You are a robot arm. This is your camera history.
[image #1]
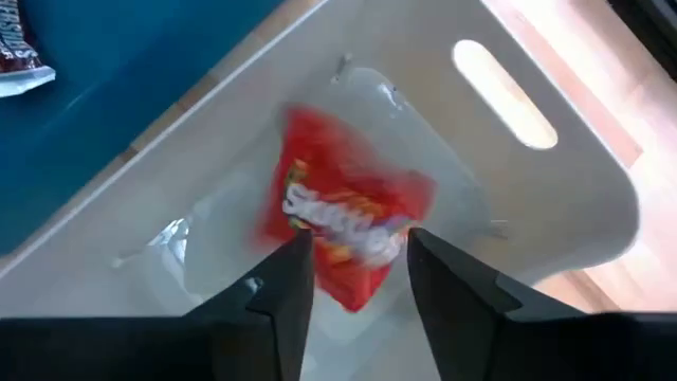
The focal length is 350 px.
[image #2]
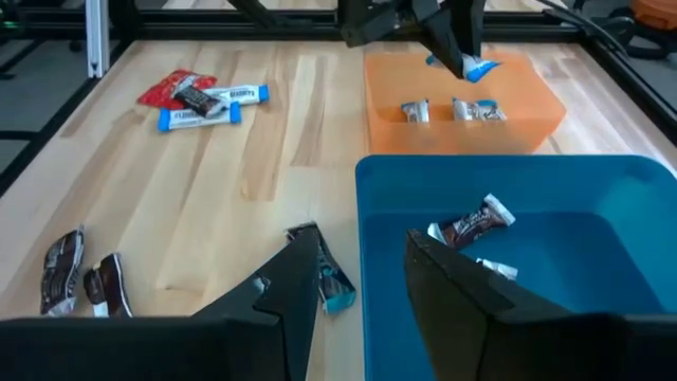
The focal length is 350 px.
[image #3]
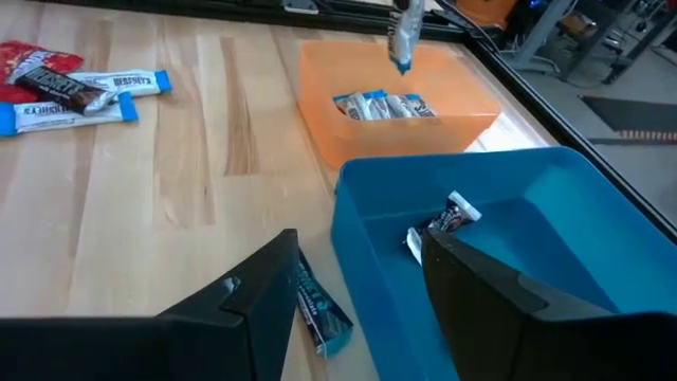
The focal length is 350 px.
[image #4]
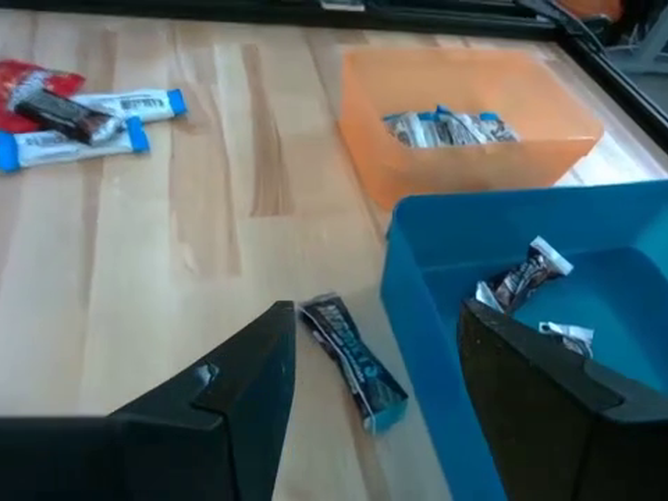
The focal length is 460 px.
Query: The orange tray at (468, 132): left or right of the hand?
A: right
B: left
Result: A
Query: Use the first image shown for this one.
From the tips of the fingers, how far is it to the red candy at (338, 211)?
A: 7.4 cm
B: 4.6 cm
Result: B
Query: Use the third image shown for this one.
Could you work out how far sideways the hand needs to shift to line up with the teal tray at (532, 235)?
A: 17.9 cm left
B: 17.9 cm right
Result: B
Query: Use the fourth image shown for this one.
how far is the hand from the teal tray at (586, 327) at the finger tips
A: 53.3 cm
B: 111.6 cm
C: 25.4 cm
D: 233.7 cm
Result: C
